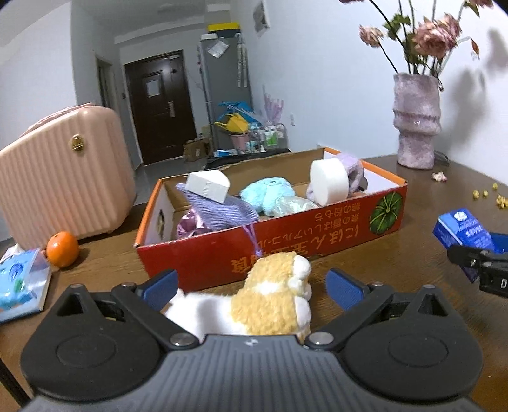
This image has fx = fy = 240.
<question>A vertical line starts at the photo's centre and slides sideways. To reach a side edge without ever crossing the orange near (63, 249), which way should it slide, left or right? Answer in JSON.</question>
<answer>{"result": "right"}</answer>
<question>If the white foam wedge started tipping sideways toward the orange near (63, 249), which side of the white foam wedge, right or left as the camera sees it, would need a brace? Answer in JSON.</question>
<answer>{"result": "left"}</answer>
